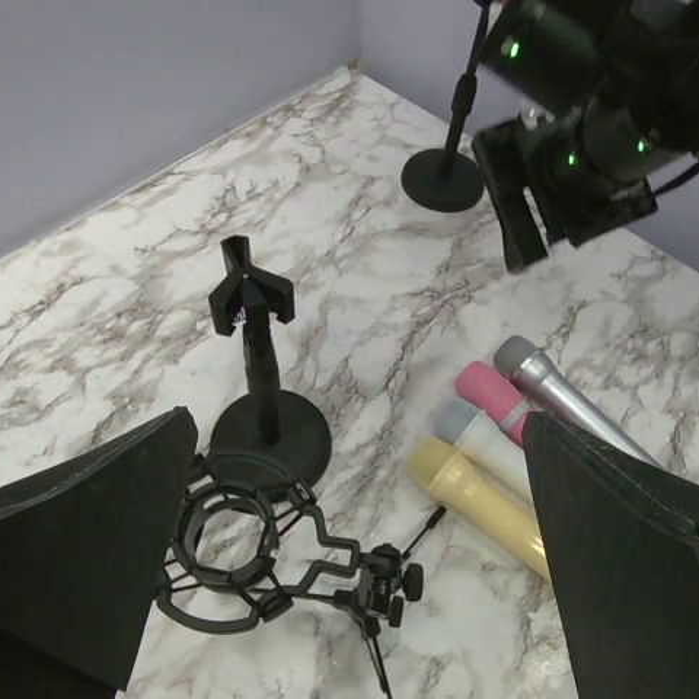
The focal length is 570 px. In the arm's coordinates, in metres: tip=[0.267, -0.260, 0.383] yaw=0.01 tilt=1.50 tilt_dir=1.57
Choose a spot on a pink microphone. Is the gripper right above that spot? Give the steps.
Pink microphone: pixel (481, 386)
Going straight down, the gripper lands at: (326, 650)
Offset right in the image ≈ 0.133 m
Offset up in the image ≈ 0.223 m
Image right, in the arm's axes = (cos(yaw), sin(yaw)) = (cos(0.01), sin(0.01)) = (1.000, 0.010)
Image up, in the arm's axes = (-sin(yaw), cos(yaw)) = (-0.010, 1.000)
Move = offset right × image right + offset up × image up = 0.133 × (1.000, 0.010) + 0.223 × (-0.010, 1.000) = (0.131, 0.224) m
Goal = tip + move = (0.267, -0.260) + (0.131, 0.224) = (0.398, -0.036) m
Length of the move = √(0.131² + 0.224²) = 0.259 m
Lined up (within 0.02 m)? 0.259 ≥ 0.02, so no
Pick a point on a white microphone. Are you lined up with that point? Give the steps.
White microphone: pixel (465, 425)
Going straight down, the gripper lands at: (326, 650)
Offset right in the image ≈ 0.113 m
Offset up in the image ≈ 0.176 m
Image right, in the arm's axes = (cos(yaw), sin(yaw)) = (cos(0.01), sin(0.01)) = (1.000, 0.010)
Image up, in the arm's axes = (-sin(yaw), cos(yaw)) = (-0.010, 1.000)
Move = offset right × image right + offset up × image up = 0.113 × (1.000, 0.010) + 0.176 × (-0.010, 1.000) = (0.111, 0.177) m
Goal = tip + move = (0.267, -0.260) + (0.111, 0.177) = (0.378, -0.083) m
Length of the move = √(0.111² + 0.177²) = 0.209 m
Lined up (within 0.02 m)? 0.209 ≥ 0.02, so no
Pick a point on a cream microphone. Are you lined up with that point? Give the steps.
Cream microphone: pixel (439, 466)
Going straight down, the gripper lands at: (326, 650)
Offset right in the image ≈ 0.087 m
Offset up in the image ≈ 0.136 m
Image right, in the arm's axes = (cos(yaw), sin(yaw)) = (cos(0.01), sin(0.01)) = (1.000, 0.010)
Image up, in the arm's axes = (-sin(yaw), cos(yaw)) = (-0.010, 1.000)
Move = offset right × image right + offset up × image up = 0.087 × (1.000, 0.010) + 0.136 × (-0.010, 1.000) = (0.086, 0.137) m
Goal = tip + move = (0.267, -0.260) + (0.086, 0.137) = (0.353, -0.123) m
Length of the move = √(0.086² + 0.137²) = 0.162 m
Lined up (within 0.02 m)? 0.162 ≥ 0.02, so no
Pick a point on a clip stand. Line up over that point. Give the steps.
Clip stand: pixel (271, 433)
Going straight down, the gripper lands at: (326, 650)
Offset right in the image ≈ -0.057 m
Offset up in the image ≈ 0.163 m
Image right, in the arm's axes = (cos(yaw), sin(yaw)) = (cos(0.01), sin(0.01)) = (1.000, 0.010)
Image up, in the arm's axes = (-sin(yaw), cos(yaw)) = (-0.010, 1.000)
Move = offset right × image right + offset up × image up = -0.057 × (1.000, 0.010) + 0.163 × (-0.010, 1.000) = (-0.059, 0.162) m
Goal = tip + move = (0.267, -0.260) + (-0.059, 0.162) = (0.208, -0.098) m
Length of the move = √((-0.059)² + 0.162²) = 0.172 m
Lined up before the move (within 0.02 m)? 0.172 ≥ 0.02, so no
